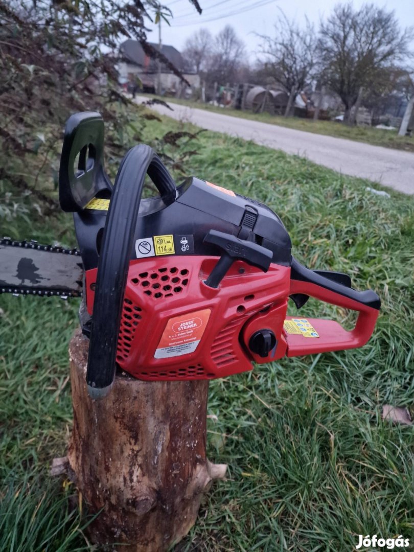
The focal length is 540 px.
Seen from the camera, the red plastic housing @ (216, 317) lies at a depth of 77 centimeters.
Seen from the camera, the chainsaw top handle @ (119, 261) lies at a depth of 67 centimeters.
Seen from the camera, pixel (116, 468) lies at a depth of 86 centimeters.
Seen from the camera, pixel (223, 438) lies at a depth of 108 centimeters.
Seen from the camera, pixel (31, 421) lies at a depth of 110 centimeters.
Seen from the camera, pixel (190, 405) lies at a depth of 88 centimeters.
